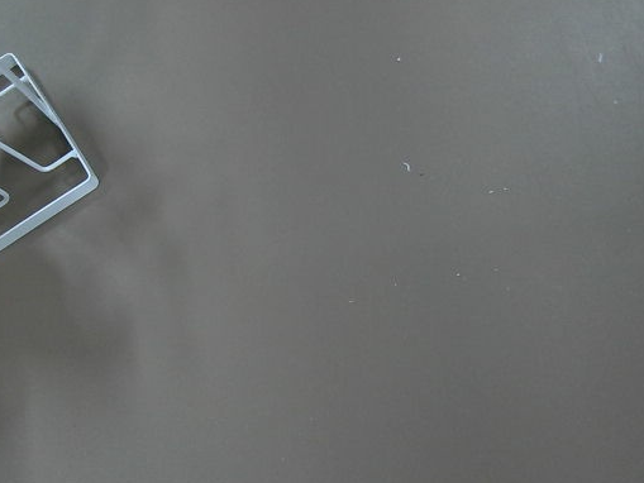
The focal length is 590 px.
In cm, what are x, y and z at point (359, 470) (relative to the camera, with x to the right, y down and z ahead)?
(2.4, 14.4, 36.8)

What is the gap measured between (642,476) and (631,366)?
66 millimetres

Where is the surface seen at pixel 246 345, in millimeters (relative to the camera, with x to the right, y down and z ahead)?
(-51, 70, 393)

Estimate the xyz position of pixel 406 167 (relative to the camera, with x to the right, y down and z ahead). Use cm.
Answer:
(6.0, -5.3, 42.2)

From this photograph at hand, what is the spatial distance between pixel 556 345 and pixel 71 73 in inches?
16.01

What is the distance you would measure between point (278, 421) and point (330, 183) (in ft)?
0.548

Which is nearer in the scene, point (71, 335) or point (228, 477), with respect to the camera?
point (228, 477)

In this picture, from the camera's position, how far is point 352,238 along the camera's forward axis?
41.0 cm

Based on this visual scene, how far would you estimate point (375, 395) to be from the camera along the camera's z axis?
380mm

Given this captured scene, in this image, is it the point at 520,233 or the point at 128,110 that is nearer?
the point at 520,233

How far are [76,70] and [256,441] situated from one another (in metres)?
0.314

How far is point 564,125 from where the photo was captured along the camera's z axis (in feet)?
1.392

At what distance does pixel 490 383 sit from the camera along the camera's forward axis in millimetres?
379

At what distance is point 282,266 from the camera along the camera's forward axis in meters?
0.407

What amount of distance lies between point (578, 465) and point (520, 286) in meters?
0.116

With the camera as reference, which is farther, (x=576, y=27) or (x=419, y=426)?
(x=576, y=27)

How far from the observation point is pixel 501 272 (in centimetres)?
39.8

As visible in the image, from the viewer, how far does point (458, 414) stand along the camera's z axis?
1.230 feet

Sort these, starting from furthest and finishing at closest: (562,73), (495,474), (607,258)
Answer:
1. (562,73)
2. (607,258)
3. (495,474)

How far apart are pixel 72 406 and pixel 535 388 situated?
303 mm

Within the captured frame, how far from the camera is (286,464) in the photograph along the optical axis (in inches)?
14.62

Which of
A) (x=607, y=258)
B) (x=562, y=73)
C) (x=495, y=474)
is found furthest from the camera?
(x=562, y=73)

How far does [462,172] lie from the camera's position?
0.419 metres
